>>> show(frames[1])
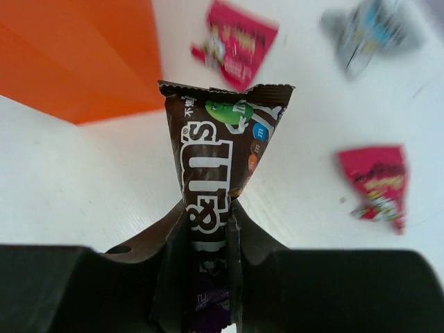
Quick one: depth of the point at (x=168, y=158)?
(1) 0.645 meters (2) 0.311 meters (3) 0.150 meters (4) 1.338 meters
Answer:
2
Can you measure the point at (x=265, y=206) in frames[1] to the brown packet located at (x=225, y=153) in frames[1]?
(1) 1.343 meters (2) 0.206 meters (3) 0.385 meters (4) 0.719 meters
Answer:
2
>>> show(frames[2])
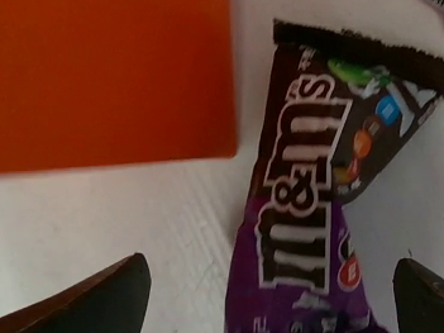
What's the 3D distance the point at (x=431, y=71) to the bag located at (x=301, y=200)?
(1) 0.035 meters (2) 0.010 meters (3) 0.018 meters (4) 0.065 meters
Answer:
4
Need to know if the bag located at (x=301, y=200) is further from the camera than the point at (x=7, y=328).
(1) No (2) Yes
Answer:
2
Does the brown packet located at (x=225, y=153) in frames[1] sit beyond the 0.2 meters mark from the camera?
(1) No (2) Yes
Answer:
1
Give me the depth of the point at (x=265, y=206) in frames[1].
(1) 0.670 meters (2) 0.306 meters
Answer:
2
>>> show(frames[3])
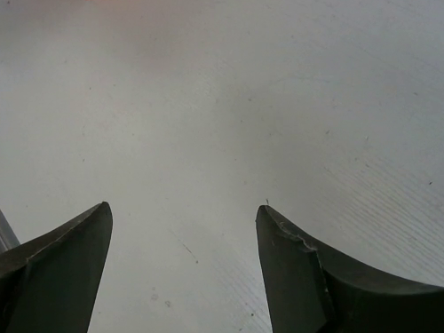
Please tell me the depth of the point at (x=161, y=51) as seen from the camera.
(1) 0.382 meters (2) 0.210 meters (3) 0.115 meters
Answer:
1
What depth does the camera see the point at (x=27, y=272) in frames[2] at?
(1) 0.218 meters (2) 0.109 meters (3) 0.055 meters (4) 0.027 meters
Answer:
1
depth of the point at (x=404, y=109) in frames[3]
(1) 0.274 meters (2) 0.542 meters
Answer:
1
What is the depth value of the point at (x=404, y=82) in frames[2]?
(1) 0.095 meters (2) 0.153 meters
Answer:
2
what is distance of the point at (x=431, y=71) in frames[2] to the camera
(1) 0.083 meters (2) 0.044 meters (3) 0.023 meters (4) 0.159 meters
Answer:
4
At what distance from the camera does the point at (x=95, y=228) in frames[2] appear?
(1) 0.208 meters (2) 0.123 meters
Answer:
1
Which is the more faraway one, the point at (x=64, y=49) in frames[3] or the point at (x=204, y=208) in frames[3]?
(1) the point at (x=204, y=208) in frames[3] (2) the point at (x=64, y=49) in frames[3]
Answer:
2
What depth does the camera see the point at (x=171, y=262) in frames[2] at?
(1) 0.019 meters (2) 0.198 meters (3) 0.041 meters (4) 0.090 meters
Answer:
2
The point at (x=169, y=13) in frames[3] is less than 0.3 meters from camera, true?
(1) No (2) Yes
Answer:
1
